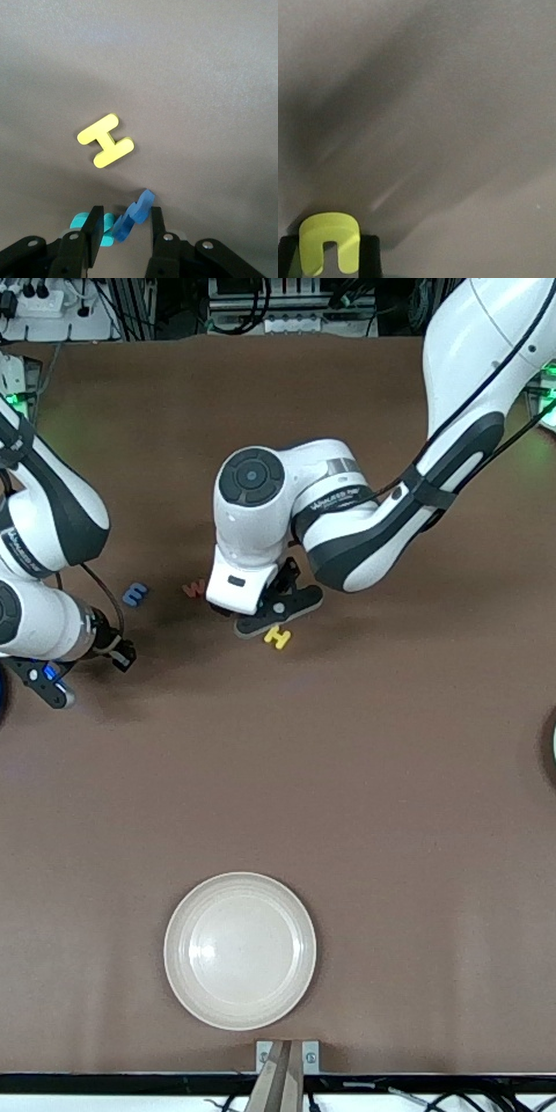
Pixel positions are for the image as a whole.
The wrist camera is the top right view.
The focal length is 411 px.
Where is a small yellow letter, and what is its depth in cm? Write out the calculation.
Pixel: (330, 223)
Edge pixels: (298, 244), (358, 244)
Size in the image = 358 - 298 = 60 px
Physical size ~ 2.2 cm
Distance = focal length * physical size / size in the image = 411 * 2.2 / 60 = 15.1 cm
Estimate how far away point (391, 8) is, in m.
0.12
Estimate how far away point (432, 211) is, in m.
0.16
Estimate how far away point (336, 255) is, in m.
0.17
